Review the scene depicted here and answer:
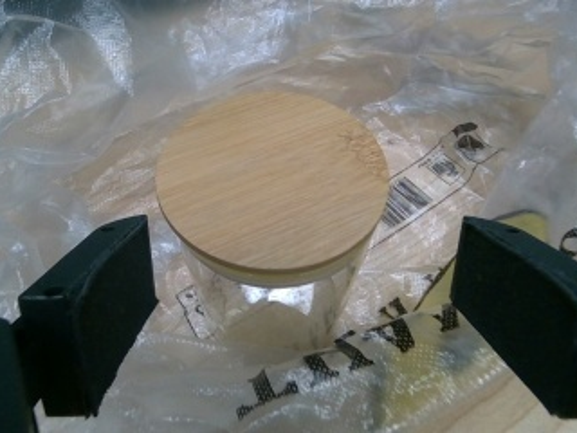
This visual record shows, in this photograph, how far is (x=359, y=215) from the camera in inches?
4.19

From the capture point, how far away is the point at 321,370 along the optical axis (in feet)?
0.345

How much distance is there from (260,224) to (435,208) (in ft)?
0.570

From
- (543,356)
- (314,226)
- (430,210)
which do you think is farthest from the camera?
(430,210)

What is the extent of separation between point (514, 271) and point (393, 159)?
0.646 ft

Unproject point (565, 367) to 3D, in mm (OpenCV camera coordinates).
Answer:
(47, 26, 70)

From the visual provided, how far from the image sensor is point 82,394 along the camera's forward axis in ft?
0.213

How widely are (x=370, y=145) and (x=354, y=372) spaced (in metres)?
0.066

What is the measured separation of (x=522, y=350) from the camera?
0.260 feet

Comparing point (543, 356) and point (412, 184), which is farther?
point (412, 184)

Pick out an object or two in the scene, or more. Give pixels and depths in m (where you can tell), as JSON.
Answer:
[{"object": "plastic bag", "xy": [8, 136]}, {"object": "lidded jar", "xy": [273, 217], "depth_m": 0.105}]

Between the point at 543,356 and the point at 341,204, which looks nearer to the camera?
the point at 543,356

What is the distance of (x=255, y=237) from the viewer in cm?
10.2

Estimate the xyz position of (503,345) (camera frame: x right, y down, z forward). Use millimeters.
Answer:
(44, 27, 83)

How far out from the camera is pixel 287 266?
0.320 ft

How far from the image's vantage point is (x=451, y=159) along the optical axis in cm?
27.1

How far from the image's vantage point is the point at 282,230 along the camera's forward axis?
0.103m

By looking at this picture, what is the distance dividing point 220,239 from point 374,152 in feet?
0.176
